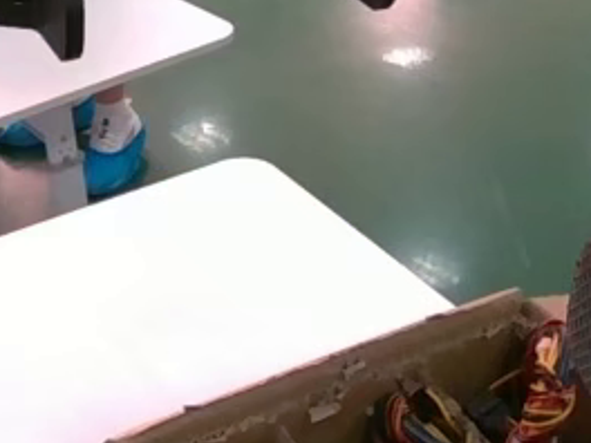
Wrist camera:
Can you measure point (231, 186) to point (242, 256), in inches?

5.3 in

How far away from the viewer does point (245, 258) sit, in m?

0.967 m

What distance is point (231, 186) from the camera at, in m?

1.084 m

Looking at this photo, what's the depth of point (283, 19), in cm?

286.2 cm

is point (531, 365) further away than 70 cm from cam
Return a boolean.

false

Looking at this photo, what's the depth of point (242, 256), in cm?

97.2 cm

